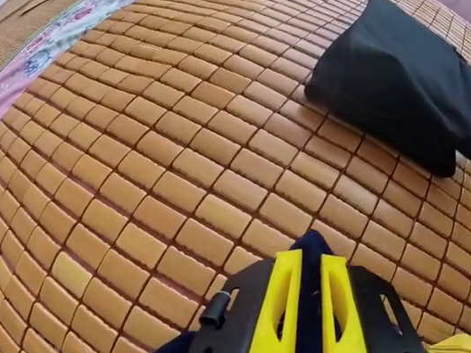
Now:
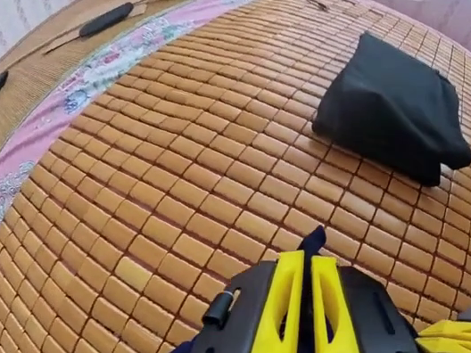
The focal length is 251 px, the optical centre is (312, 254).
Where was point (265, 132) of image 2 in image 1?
[245, 94]
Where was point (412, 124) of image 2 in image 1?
[429, 99]
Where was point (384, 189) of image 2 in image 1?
[389, 175]
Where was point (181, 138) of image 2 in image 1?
[140, 99]
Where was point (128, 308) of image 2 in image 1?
[68, 317]
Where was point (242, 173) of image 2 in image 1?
[210, 144]
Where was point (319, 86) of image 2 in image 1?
[317, 46]
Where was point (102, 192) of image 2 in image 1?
[44, 167]
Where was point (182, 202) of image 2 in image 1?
[131, 181]
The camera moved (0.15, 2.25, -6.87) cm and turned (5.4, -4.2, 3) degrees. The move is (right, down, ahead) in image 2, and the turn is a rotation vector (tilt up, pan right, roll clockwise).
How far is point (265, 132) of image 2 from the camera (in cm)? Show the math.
In image 1: (245, 94)
Lens distortion: too large to triangulate
Depth ≈ 33.7 cm
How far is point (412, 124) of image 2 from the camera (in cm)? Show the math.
In image 1: (429, 99)
Lens distortion: too large to triangulate
Depth ≈ 31.3 cm
